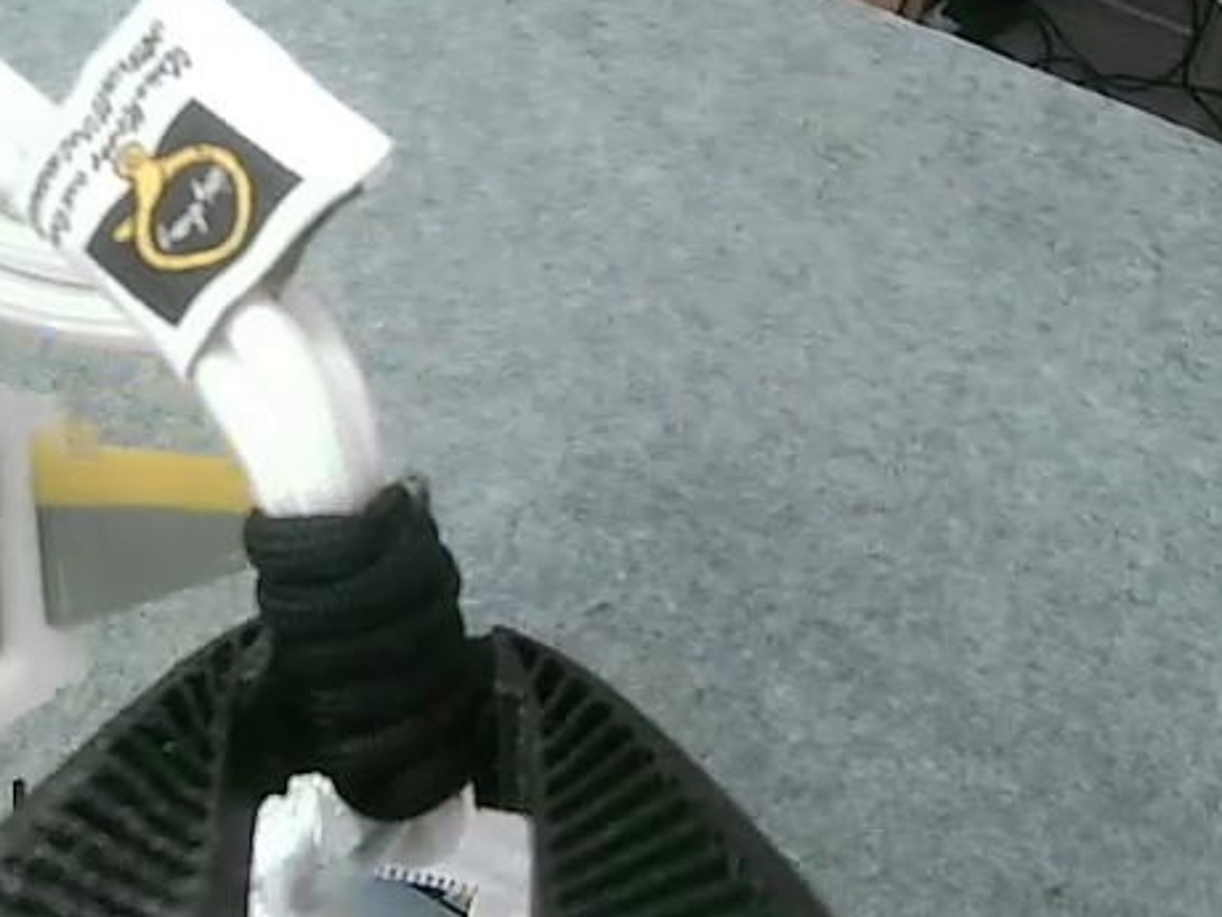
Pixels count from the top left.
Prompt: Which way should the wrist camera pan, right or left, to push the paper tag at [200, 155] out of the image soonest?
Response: right

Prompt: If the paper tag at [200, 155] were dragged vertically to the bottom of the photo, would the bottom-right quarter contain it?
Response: no

